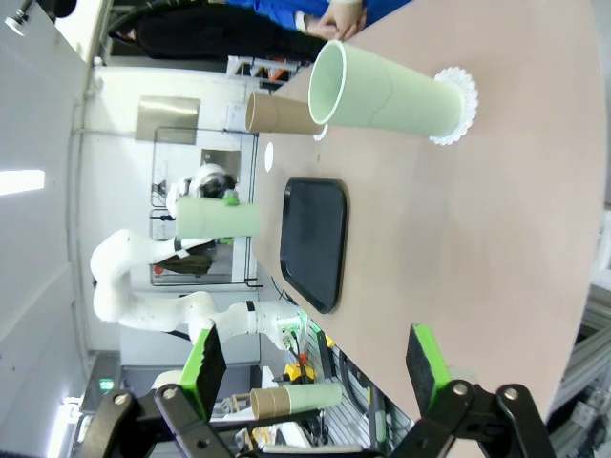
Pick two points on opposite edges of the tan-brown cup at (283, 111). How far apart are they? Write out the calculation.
True span ≈ 7.4 cm
Edge pixels: (283, 133), (284, 97)
Span in pixels = √((284 − 283)² + (133 − 97)²) = 36 px
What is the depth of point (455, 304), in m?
0.367
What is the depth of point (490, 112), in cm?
31.4
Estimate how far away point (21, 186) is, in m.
2.202
